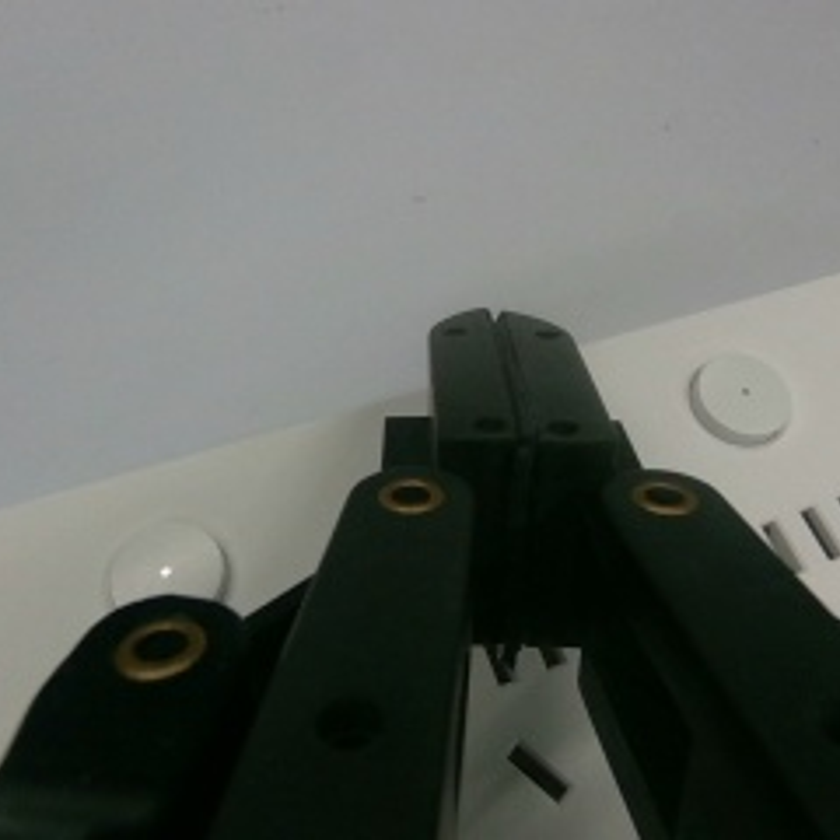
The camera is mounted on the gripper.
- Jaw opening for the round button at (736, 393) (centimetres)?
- 1.4 cm
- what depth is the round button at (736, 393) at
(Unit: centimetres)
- 11.4 cm
